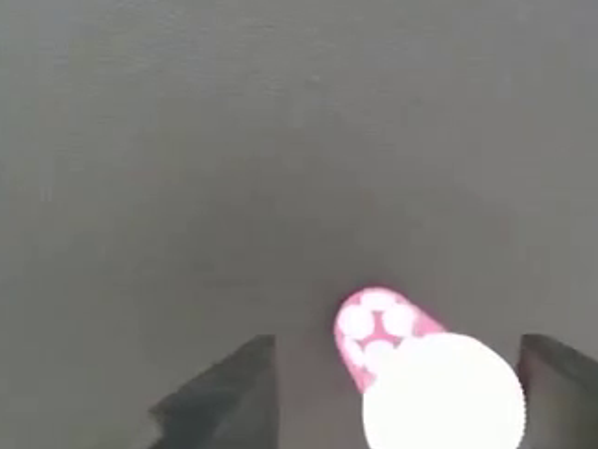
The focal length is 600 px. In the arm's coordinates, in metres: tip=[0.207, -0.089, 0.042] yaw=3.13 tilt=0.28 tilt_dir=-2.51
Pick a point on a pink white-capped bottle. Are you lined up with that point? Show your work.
Pink white-capped bottle: pixel (418, 390)
Going straight down, the gripper lands at: (394, 363)
Gap right in the picture ≈ 0.002 m
Gap up in the picture ≈ -0.002 m
Picture right, in the arm's axes = (cos(yaw), sin(yaw)) = (cos(3.13), sin(3.13)) = (-1.000, 0.012)
Picture up, in the arm's axes = (-sin(yaw), cos(yaw)) = (-0.012, -1.000)
Move = gap right × picture right + gap up × picture up = 0.002 × (-1.000, 0.012) + (-0.002) × (-0.012, -1.000) = (-0.002, 0.002) m
Target = tip + move = (0.207, -0.089) + (-0.002, 0.002) = (0.205, -0.087) m
Length of the move = √((-0.002)² + 0.002²) = 0.003 m
Lined up (within 0.02 m)? 0.003 < 0.02, so yes
